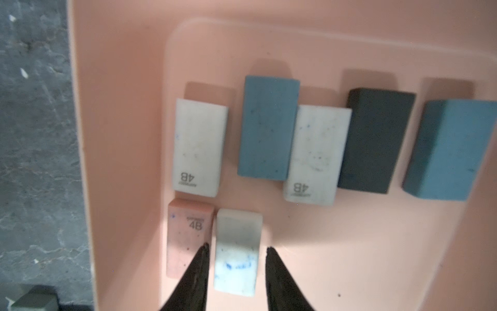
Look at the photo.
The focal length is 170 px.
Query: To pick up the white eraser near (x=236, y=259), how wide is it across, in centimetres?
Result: 2.5 cm
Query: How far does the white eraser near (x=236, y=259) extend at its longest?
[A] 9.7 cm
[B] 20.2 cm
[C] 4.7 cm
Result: C
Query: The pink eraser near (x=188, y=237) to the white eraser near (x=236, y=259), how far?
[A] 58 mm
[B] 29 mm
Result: B
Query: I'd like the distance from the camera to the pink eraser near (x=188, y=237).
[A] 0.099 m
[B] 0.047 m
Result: A
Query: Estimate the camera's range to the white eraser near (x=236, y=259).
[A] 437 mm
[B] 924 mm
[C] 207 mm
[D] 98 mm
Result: D
